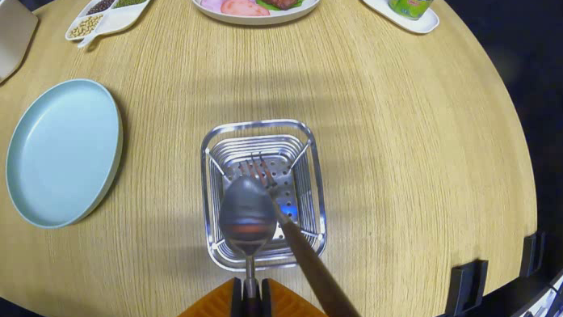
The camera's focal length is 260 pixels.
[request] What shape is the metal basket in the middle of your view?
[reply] Rectangular with rounded corners
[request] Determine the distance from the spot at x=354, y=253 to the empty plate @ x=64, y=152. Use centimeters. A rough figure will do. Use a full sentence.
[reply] The empty plate @ x=64, y=152 lies at a distance from the spot at x=354, y=253 of about 38 centimeters.
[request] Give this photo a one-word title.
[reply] Cutlery
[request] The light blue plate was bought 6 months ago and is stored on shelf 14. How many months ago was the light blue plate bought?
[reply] 6 months ago
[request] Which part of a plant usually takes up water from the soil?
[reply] The roots
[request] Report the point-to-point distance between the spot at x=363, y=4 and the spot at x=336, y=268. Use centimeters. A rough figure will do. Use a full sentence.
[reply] As the crow flies, the spot at x=363, y=4 to the spot at x=336, y=268 is 46 centimeters.
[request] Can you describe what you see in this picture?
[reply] A spoon and a fork are over a metal basket on a wooden table, with a light blue plate to the left and dishes of food along the top edge.
